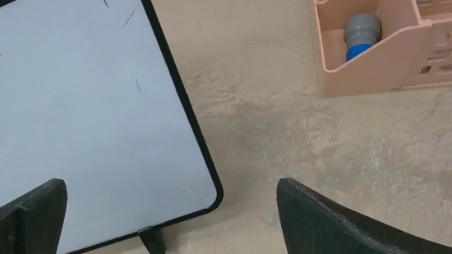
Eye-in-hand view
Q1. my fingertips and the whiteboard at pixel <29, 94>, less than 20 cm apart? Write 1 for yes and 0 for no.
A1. 1

